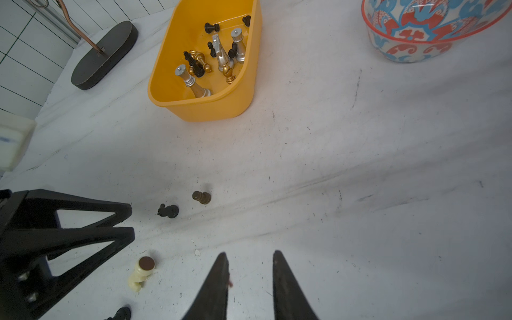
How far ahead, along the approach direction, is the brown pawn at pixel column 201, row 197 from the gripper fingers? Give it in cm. 12.7 cm
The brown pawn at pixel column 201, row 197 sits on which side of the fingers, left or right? left
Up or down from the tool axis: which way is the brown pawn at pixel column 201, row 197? down
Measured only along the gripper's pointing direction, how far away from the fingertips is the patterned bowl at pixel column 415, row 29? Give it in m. 0.207 m
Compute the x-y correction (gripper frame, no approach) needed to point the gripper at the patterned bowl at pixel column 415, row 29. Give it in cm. 20.5 cm to the right / 12.4 cm up
